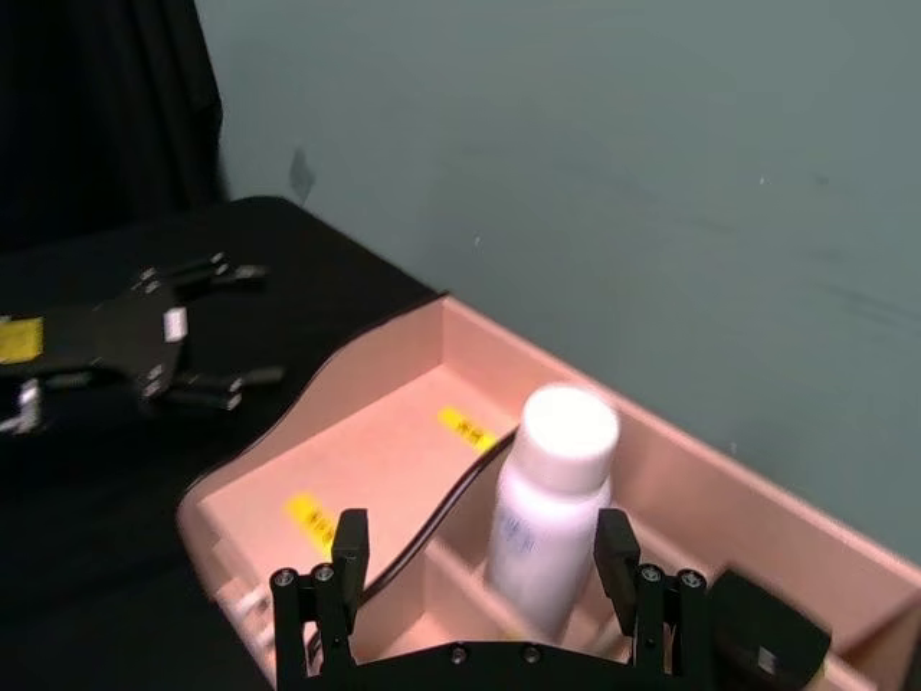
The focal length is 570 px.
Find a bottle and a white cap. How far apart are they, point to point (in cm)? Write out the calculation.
Bottle: pixel (554, 475), depth ≈ 19.5 cm
White cap: pixel (567, 435), depth ≈ 19.3 cm
Offset in the image plane ≈ 1.5 cm
Depth offset = 19.5 − 19.3 = 0.2 cm
Total distance = √(offset in the image plane² + depth offset²) = √(1.5² + 0.2²) = 1.5 cm
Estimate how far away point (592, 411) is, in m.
0.20
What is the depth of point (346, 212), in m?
0.73
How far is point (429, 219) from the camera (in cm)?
60.8
